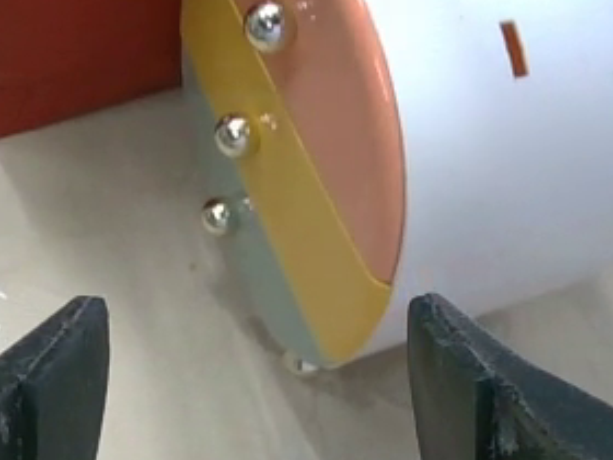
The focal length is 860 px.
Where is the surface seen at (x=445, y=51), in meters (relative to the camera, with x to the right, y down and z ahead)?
(0.051, -0.066, 0.318)

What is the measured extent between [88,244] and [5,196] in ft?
0.203

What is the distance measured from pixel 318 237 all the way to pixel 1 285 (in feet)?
0.723

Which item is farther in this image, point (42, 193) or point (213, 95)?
point (42, 193)

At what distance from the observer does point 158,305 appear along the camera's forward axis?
0.508 metres

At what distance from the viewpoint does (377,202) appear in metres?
0.327

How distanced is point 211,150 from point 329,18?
18.0 centimetres

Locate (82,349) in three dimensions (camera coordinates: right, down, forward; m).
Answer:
(-0.033, 0.017, 0.124)

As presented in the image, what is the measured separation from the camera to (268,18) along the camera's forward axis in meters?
0.346

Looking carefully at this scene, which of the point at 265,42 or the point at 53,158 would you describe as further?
the point at 53,158

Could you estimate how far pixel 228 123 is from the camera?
16.06 inches

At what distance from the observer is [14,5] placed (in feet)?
1.456

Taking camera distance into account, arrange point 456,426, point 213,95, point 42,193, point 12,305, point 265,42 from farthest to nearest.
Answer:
1. point 42,193
2. point 12,305
3. point 213,95
4. point 265,42
5. point 456,426

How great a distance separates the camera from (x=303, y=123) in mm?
364

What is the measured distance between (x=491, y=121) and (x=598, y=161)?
0.061 meters

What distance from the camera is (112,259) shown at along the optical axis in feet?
1.696

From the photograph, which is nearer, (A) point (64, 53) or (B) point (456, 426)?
(B) point (456, 426)

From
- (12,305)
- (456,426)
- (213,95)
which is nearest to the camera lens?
(456,426)

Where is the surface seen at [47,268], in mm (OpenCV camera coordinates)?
(-155, 23, 506)

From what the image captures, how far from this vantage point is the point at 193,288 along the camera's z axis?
518 mm

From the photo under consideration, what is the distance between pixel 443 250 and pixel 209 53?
0.595ft

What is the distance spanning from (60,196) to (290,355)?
6.93 inches

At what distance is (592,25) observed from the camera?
345 millimetres
